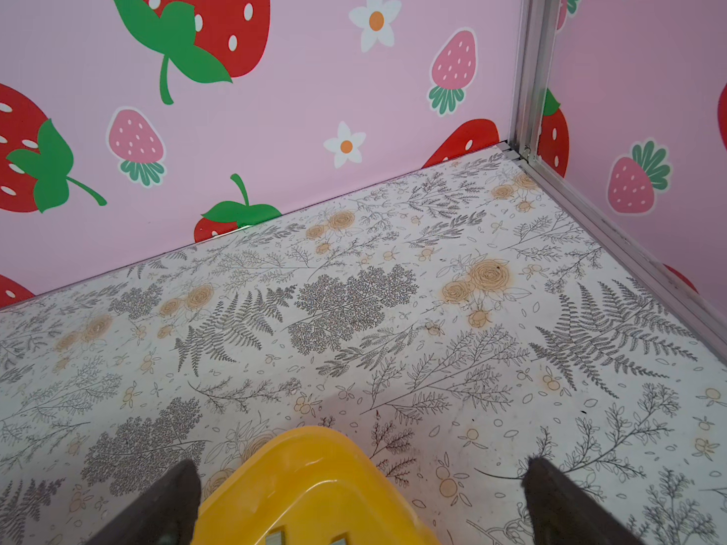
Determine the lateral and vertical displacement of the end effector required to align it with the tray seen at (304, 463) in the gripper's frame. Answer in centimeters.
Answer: 4.1 to the left, 13.1 down
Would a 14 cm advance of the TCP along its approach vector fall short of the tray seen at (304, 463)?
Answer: No
